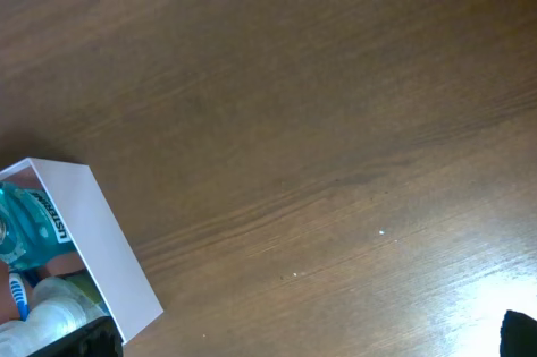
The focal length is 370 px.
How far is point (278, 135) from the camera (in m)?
0.42
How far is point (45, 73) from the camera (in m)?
0.42
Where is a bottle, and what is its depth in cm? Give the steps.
Position in the image: (8, 224)
Opposite edges: (5, 183), (5, 262)
Size in pixels = 262 - 183 = 79 px
Real size ≈ 6.4 cm
Distance = focal length · real size / size in pixels = 370 · 6.4 / 79 = 30.0 cm
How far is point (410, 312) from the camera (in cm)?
41.8
